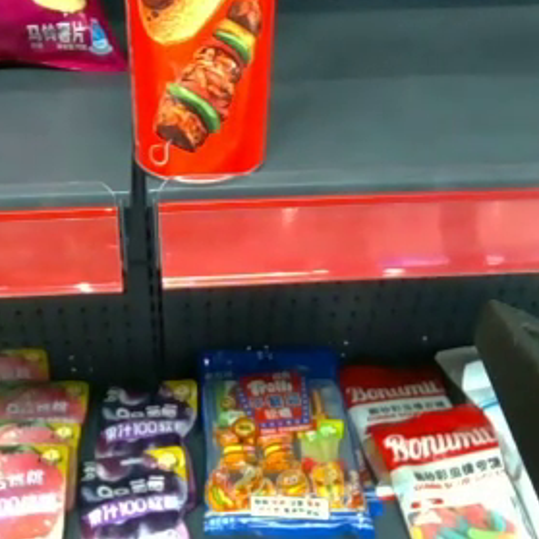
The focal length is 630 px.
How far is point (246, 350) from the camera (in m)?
0.751
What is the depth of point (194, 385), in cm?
72.9
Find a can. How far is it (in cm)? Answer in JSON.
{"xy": [199, 29], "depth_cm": 25.5}
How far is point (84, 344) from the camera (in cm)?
73.8
